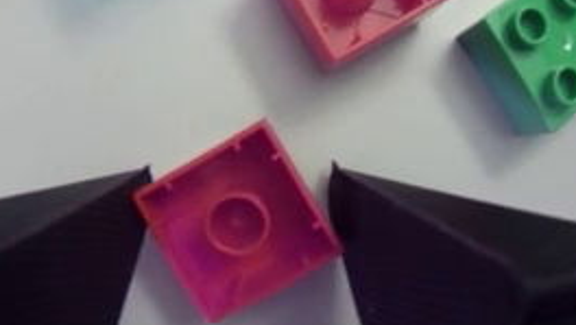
camera distance difference the magenta brick at (x=234, y=219) vs the surface at (x=53, y=265) = 3.5 centimetres.
depth at the surface at (x=291, y=16) = 11.9 centimetres.
the surface at (x=149, y=73) depth = 12.0 centimetres.
